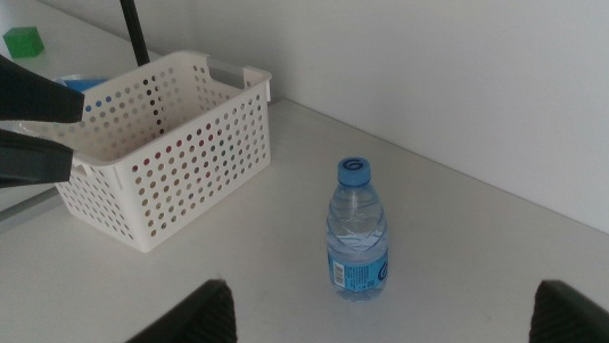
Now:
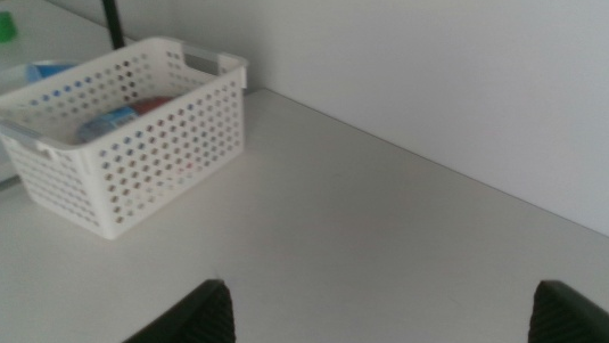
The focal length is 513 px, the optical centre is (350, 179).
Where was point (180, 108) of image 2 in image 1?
[208, 123]
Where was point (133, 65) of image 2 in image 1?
[161, 80]
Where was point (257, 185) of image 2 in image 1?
[283, 195]
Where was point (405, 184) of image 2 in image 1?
[429, 192]
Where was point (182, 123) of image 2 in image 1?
[210, 137]
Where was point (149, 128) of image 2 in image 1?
[179, 142]
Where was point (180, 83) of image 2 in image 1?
[207, 97]
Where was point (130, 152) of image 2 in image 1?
[161, 166]
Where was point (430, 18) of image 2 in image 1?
[453, 29]
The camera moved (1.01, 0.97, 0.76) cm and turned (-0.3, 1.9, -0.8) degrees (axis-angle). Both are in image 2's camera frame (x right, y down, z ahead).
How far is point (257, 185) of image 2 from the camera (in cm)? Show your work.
Same point in image 1: (283, 195)
Lens distortion: small
With the camera's turn undone = (283, 195) rotated by (0.3, -1.9, 0.8) degrees = (265, 191)
Shift in x = 265 - 257 = 8 px, too small to triangulate
Depth by eye ≈ 72.6 cm
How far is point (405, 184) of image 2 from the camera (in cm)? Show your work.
Same point in image 1: (429, 192)
Lens distortion: small
With the camera's turn undone = (429, 192) rotated by (0.3, -1.9, 0.8) degrees = (411, 190)
Shift in x = 411 - 405 = 6 px, too small to triangulate
Depth by eye ≈ 73.5 cm
